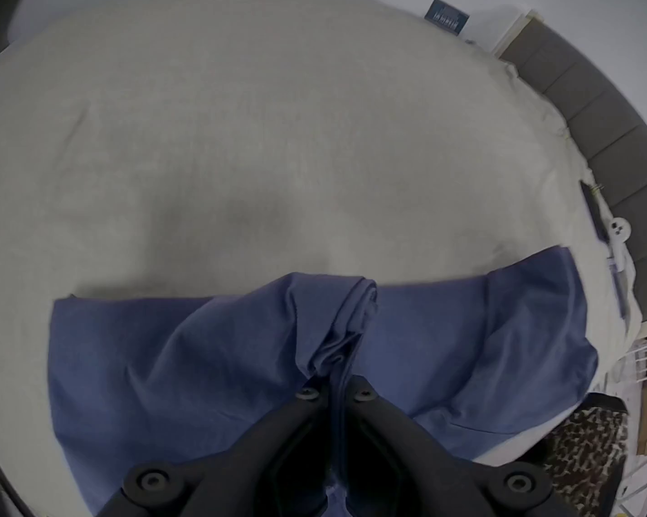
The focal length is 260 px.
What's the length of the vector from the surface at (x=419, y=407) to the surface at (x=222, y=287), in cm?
about 14.9 cm
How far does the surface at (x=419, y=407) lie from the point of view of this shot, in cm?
about 14.5 cm
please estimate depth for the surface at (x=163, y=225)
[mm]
about 149 mm
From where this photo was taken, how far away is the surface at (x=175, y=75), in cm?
about 19.9 cm
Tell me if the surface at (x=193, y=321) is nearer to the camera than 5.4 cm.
no
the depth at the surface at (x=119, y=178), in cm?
about 14.9 cm
